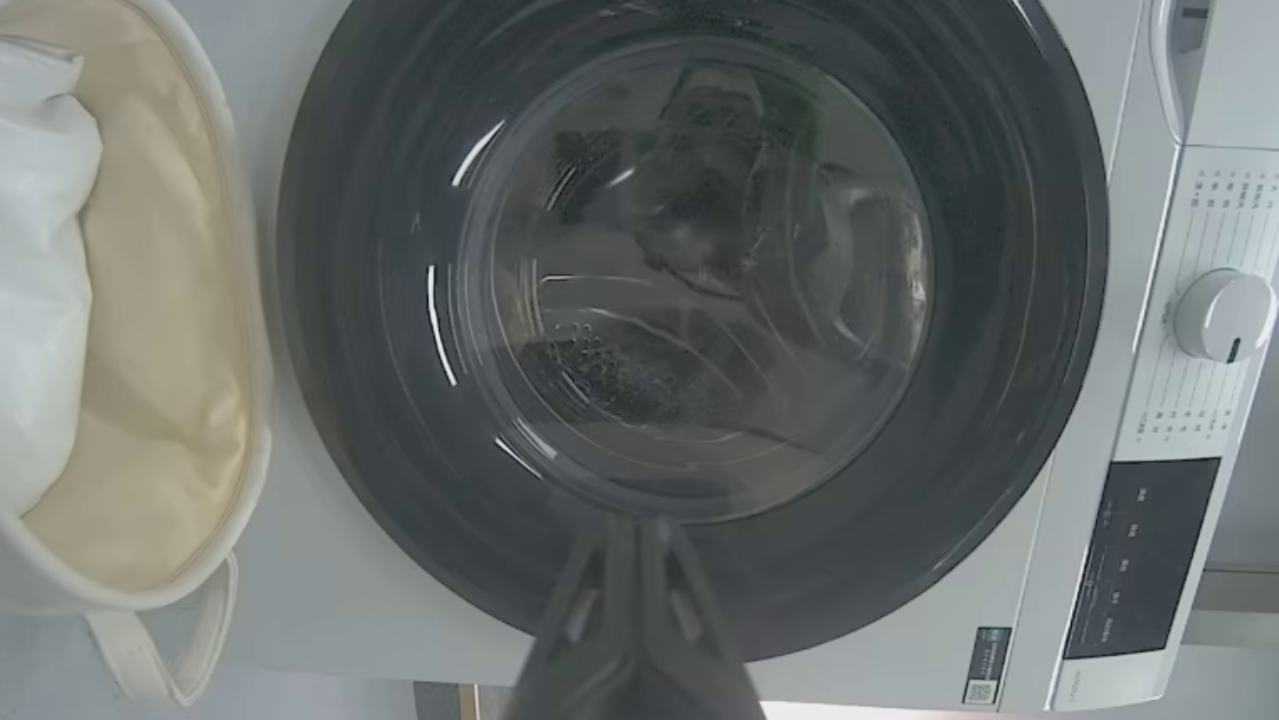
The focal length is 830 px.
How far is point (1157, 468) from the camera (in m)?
0.50
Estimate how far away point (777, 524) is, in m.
0.54
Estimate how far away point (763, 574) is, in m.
0.54
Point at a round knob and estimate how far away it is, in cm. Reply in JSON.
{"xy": [1229, 303], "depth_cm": 44.9}
